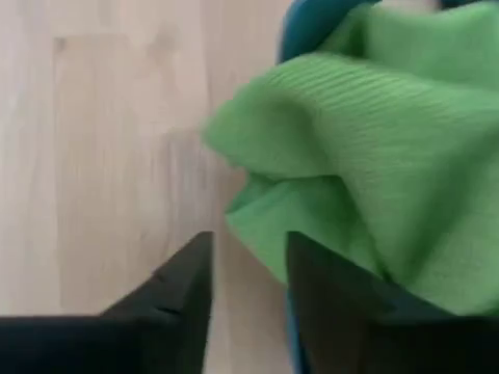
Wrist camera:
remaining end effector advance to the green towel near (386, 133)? 28 mm.
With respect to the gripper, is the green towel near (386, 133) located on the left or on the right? Right.
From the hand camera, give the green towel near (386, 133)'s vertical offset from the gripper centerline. 31 mm up.
